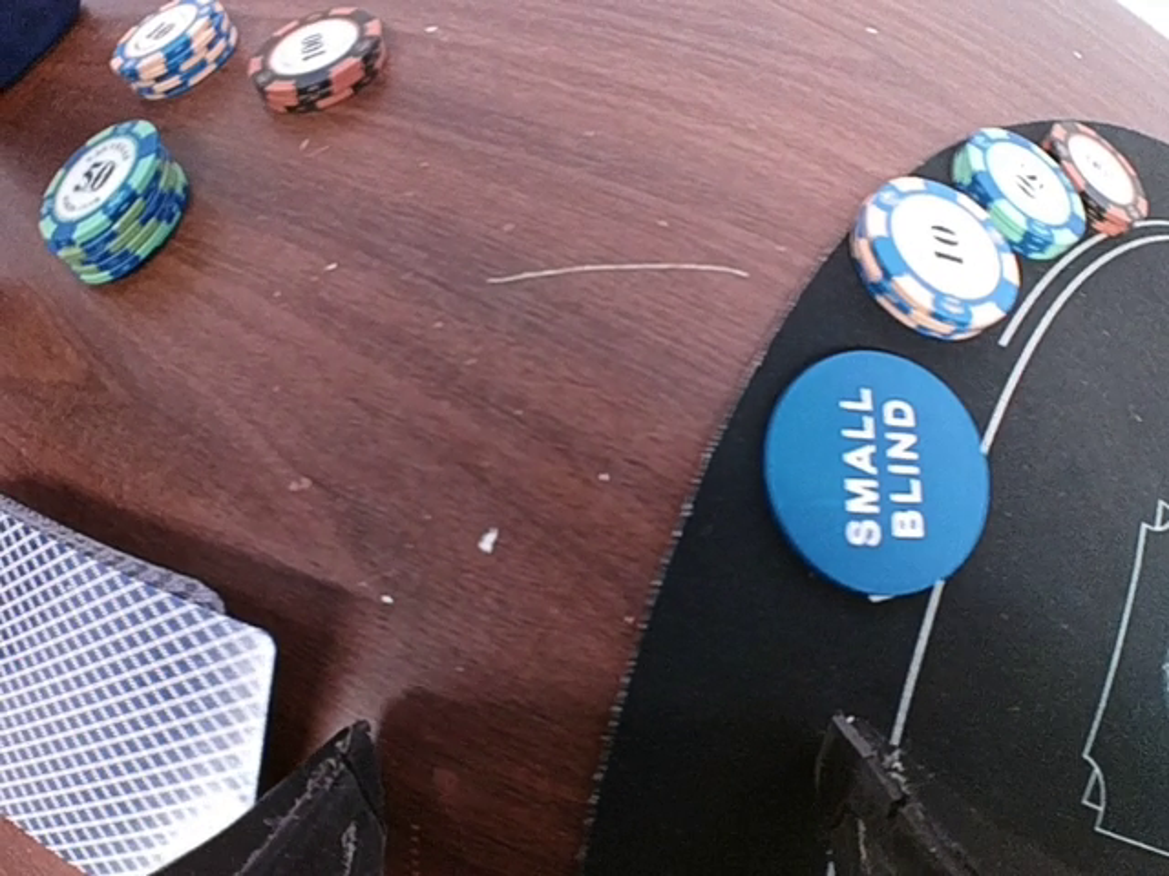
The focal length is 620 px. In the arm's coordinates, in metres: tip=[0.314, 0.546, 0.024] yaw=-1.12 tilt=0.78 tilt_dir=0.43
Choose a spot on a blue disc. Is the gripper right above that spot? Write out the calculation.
Blue disc: at (874, 460)
Spot straight below the gripper: (603, 761)
Error right in the image ≈ 0.052 m
Error up in the image ≈ 0.050 m
Image right, in the arm's axes = (cos(yaw), sin(yaw)) = (cos(-1.12), sin(-1.12)) = (0.436, -0.900)
Image up, in the arm's axes = (-sin(yaw), cos(yaw)) = (0.900, 0.436)
Move = error right × image right + error up × image up = 0.052 × (0.436, -0.900) + 0.050 × (0.900, 0.436) = (0.068, -0.025) m
Target = tip + move = (0.314, 0.546) + (0.068, -0.025) = (0.382, 0.521) m
Distance to move = √(0.068² + (-0.025)²) = 0.072 m
Lined up (within 0.02 m)? 0.072 ≥ 0.02, so no
